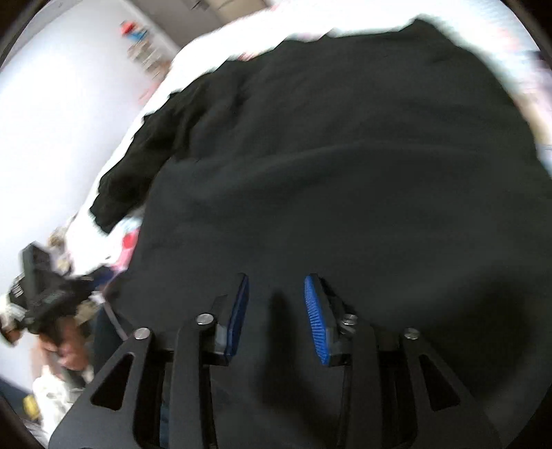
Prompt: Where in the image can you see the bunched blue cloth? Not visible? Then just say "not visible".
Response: not visible

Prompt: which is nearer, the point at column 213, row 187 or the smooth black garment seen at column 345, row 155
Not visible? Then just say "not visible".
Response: smooth black garment seen at column 345, row 155

